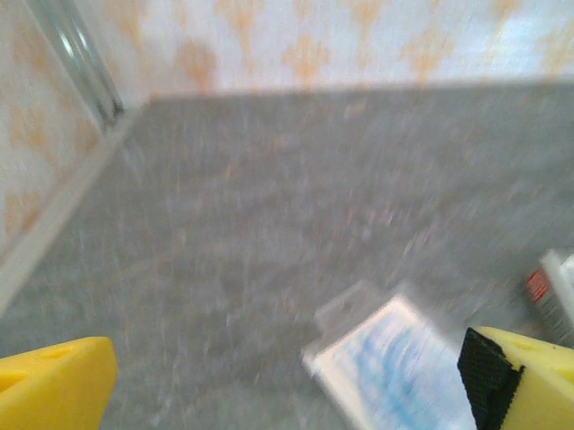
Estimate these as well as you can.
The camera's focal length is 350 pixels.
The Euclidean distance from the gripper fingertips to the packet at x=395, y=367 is fifteen centimetres.
